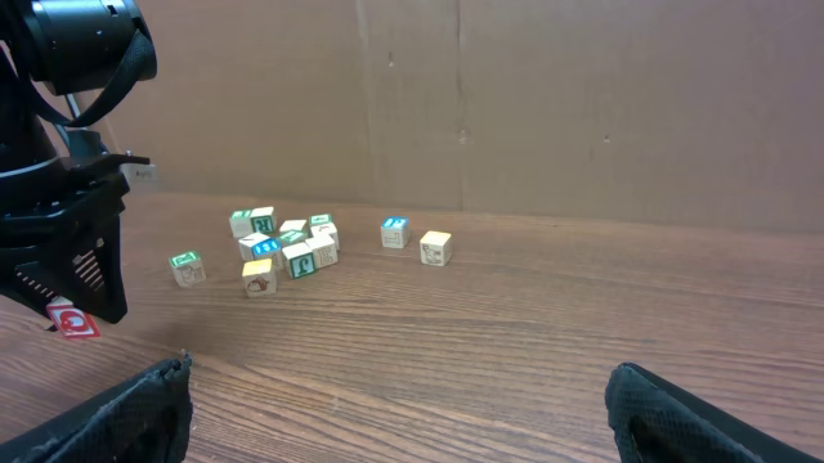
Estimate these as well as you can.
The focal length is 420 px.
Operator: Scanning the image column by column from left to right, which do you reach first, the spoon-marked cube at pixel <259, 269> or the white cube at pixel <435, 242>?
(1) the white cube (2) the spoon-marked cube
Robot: 2
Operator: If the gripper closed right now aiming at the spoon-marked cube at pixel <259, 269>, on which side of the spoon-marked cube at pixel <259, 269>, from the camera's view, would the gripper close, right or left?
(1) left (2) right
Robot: 2
